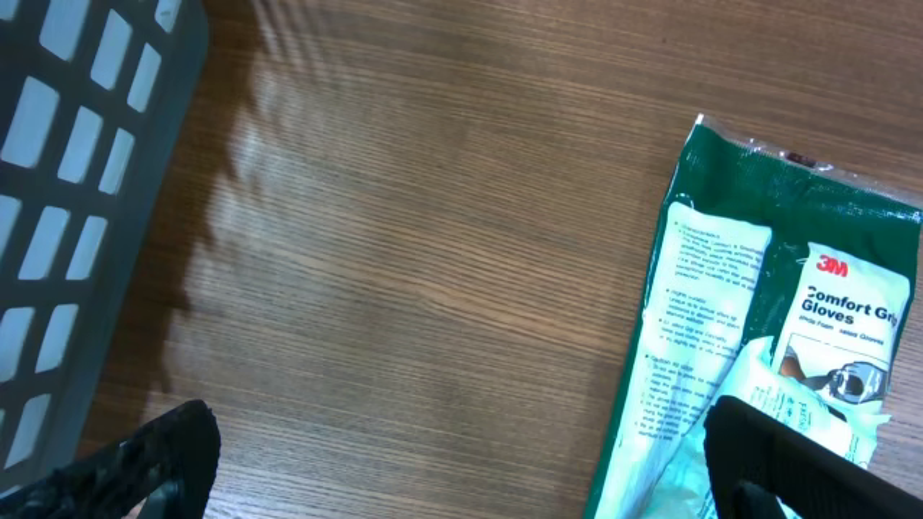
If a marble started at the green glove package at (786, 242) and rolled straight toward the right edge of the photo, would it cross the photo's centre line?
no
Should the gripper head right in the camera's view if it wants to get sideways closer to the green glove package?
yes
